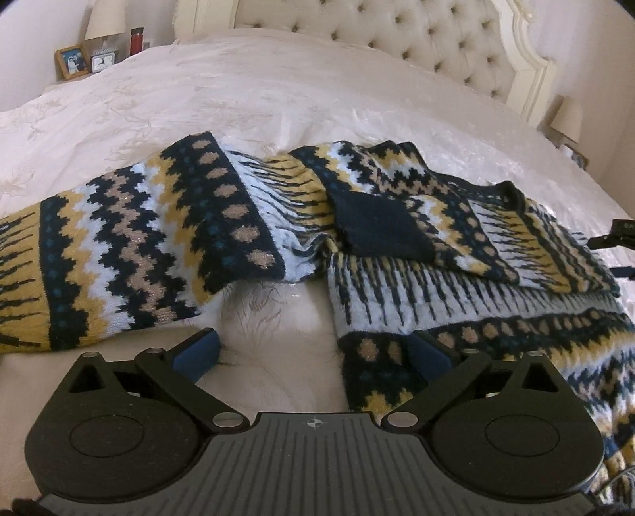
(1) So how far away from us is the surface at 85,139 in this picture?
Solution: ~20.6 cm
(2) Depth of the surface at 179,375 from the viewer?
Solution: ~7.6 cm
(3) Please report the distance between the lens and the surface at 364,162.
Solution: ~25.8 cm
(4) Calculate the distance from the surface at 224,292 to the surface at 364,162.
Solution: ~18.4 cm
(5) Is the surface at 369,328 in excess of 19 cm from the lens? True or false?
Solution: False
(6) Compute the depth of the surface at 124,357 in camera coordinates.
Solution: ~10.3 cm
